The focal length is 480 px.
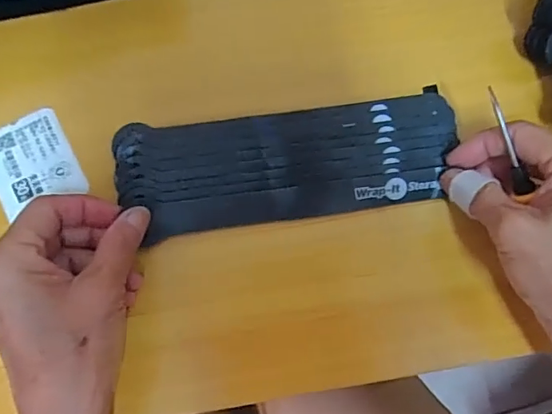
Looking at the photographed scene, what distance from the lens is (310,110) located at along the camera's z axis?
0.959ft

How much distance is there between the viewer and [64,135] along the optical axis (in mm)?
291

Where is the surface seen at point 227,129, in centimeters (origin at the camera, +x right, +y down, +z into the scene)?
(-2.9, -4.6, 29.1)

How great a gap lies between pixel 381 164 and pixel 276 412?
24.8 cm

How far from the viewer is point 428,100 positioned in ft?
0.966

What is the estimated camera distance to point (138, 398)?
274 millimetres

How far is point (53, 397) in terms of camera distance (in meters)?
0.204

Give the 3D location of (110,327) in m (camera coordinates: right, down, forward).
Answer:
(-0.076, 0.056, 0.224)

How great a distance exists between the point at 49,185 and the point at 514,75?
292 millimetres

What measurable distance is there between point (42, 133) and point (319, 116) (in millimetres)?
167

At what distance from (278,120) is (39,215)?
141 millimetres

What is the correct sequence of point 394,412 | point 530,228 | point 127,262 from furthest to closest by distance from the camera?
point 394,412
point 127,262
point 530,228

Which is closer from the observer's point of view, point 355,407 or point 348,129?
point 348,129

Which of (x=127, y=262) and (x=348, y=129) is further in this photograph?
(x=348, y=129)

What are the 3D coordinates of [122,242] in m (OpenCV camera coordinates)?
(-0.078, 0.018, 0.247)

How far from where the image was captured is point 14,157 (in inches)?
11.35

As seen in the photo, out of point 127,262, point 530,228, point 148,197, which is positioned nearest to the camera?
point 530,228

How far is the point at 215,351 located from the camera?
293mm

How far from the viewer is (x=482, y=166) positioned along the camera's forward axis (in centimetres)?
27.7

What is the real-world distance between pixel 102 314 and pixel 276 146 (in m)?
0.136

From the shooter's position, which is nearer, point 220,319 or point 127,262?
point 127,262

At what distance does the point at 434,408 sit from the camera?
0.405m
